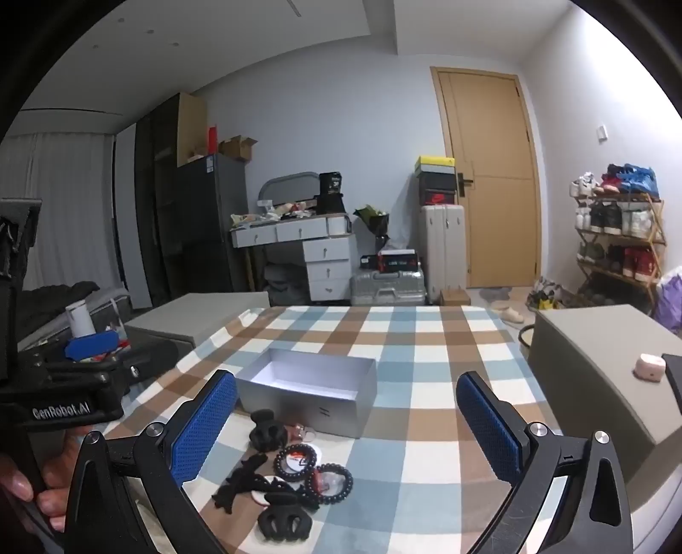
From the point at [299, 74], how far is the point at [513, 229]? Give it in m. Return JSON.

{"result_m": 2.5}

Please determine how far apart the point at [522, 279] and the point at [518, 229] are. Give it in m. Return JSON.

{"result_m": 0.5}

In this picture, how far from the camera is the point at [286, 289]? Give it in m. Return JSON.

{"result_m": 2.1}

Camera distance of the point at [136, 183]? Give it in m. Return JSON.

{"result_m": 2.0}

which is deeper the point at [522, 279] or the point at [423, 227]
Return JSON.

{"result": "point at [522, 279]"}

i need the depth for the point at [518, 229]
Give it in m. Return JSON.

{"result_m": 2.0}

